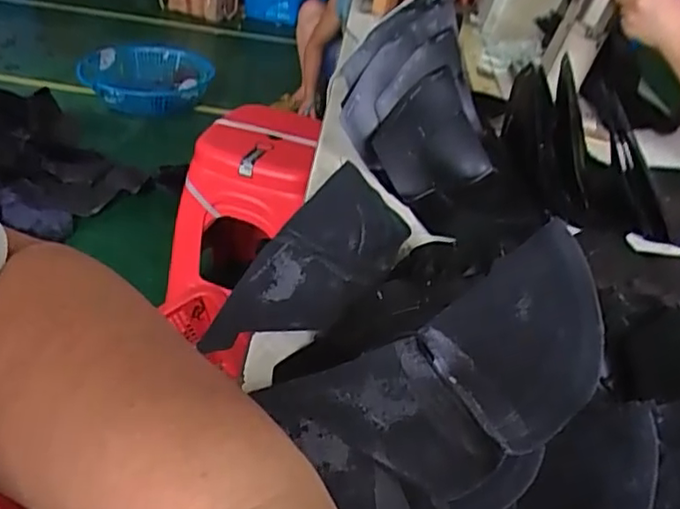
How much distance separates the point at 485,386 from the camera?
0.449 metres

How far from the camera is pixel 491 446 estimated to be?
1.374 ft

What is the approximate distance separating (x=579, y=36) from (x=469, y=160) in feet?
1.163

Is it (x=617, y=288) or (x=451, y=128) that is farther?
(x=451, y=128)

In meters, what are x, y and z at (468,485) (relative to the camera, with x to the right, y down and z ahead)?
(0.082, 0.147, 0.406)

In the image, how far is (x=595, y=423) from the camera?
398 mm

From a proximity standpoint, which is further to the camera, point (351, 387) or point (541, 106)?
point (541, 106)

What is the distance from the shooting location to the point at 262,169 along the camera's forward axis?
4.345ft

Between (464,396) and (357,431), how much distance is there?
0.263 feet

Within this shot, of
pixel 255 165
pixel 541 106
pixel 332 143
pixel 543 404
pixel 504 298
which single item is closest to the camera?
pixel 543 404

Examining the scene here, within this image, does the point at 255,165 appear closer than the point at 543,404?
No

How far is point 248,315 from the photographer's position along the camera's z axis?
554 mm

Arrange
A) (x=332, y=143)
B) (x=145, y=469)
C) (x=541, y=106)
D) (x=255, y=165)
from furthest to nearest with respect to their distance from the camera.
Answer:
(x=255, y=165) > (x=332, y=143) > (x=541, y=106) > (x=145, y=469)

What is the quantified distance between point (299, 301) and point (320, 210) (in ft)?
0.393

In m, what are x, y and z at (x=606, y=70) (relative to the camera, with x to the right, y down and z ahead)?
(0.428, -0.296, 1.040)

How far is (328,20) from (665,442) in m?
2.194

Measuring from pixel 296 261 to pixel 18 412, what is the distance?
0.378m

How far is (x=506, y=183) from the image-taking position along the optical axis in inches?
28.56

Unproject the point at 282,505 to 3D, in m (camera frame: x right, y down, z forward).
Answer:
(-0.014, 0.061, 0.151)

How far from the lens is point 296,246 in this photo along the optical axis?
1.922 ft

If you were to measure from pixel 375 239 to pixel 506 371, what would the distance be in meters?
0.213

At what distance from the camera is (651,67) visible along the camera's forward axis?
40.31 inches

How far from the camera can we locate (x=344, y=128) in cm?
73.1
